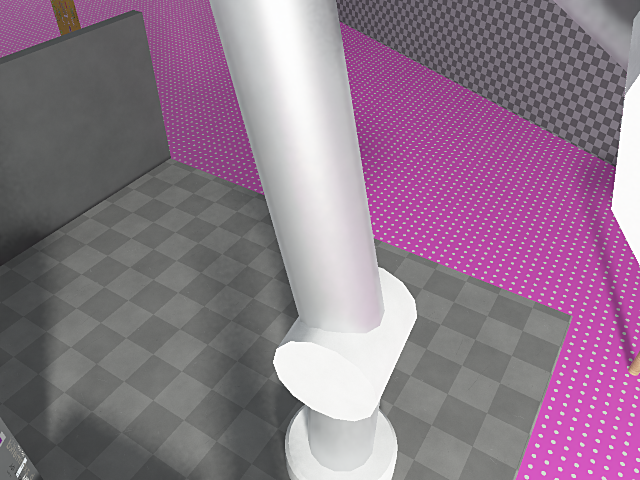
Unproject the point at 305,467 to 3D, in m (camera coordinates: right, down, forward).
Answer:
(-0.014, 0.222, 0.524)

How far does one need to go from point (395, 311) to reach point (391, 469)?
0.196 meters

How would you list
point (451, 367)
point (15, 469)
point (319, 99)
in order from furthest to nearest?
1. point (451, 367)
2. point (15, 469)
3. point (319, 99)

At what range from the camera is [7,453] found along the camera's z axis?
47.6 centimetres

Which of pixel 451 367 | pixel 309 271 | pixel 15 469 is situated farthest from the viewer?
pixel 451 367

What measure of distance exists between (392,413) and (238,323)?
23.0 cm

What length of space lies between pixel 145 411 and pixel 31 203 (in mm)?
395

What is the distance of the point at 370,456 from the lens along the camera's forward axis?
0.533 meters

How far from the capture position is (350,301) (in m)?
0.377

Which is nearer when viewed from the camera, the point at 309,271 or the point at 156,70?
the point at 309,271

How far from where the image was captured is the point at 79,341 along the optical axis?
68.2cm

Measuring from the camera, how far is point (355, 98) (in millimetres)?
2812

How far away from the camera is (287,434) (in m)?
0.553

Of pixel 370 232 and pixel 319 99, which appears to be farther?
pixel 370 232

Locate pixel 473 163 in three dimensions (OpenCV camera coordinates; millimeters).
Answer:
(669, -333, 2345)

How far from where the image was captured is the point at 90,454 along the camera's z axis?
569 mm

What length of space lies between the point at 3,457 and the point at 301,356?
0.291m

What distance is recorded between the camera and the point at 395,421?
1.973 feet

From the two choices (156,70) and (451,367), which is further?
(156,70)

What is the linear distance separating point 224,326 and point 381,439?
260 mm

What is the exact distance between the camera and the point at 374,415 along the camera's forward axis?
0.481 metres

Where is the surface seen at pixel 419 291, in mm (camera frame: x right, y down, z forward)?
(139, 72, 754)

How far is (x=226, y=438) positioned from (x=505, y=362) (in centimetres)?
34.6
